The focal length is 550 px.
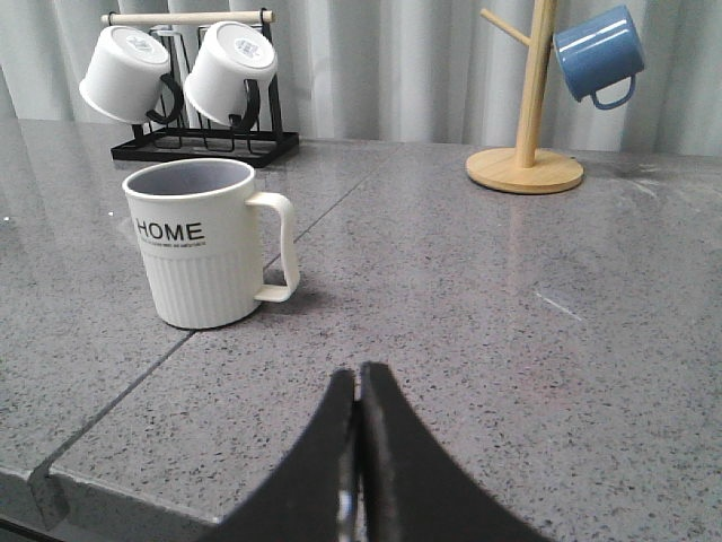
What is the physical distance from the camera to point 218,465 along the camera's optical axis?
0.269 meters

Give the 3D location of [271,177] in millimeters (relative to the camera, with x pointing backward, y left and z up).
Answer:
(-672, 105, 97)

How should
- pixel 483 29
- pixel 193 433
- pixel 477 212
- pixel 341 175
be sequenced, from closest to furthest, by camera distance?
pixel 193 433, pixel 477 212, pixel 341 175, pixel 483 29

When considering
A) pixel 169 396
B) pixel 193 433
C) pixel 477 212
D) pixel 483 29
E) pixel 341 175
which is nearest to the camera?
pixel 193 433

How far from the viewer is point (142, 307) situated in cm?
40.3

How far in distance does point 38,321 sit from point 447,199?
1.266ft

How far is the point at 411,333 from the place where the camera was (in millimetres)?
363

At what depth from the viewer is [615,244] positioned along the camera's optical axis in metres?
0.473

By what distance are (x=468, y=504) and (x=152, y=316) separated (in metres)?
0.361

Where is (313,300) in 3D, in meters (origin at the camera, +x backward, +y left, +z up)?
(-0.405, 0.033, -0.031)

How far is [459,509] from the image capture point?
6.6 cm

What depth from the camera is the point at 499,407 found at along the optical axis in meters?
0.298

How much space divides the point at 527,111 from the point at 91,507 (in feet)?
1.746

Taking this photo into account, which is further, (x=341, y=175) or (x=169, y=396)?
(x=341, y=175)

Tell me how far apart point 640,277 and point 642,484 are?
0.686 ft

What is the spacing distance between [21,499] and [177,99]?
0.548m

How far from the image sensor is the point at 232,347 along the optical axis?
14.01 inches

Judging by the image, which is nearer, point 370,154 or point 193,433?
point 193,433

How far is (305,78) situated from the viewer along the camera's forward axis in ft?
2.646

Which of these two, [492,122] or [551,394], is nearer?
[551,394]

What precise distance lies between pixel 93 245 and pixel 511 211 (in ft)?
1.295

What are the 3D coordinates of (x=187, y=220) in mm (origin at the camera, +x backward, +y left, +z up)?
(-336, 103, 22)

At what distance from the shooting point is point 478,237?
49.4cm
